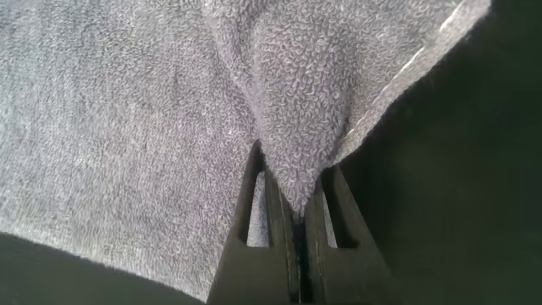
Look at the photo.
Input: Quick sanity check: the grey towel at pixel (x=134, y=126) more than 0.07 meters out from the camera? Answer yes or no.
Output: yes
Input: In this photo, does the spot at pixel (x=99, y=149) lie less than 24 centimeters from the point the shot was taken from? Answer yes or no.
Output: yes
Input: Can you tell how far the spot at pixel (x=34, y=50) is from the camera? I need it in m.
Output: 0.148 meters
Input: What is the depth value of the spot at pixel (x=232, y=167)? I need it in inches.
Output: 5.7 inches
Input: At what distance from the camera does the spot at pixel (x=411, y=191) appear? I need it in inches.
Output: 6.1 inches
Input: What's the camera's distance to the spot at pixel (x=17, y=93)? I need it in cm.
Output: 15.3 centimeters
